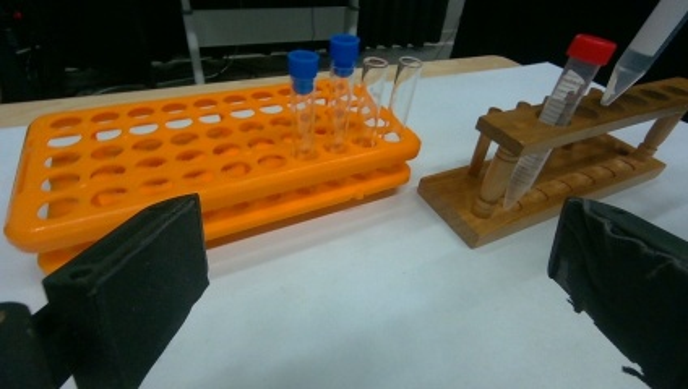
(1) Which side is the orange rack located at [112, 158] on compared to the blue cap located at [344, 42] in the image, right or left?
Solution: left
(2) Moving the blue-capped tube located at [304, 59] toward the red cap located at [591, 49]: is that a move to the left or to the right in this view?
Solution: right
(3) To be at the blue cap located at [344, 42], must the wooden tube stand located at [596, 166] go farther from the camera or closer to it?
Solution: closer
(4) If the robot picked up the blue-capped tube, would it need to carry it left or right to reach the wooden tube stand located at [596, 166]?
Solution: right
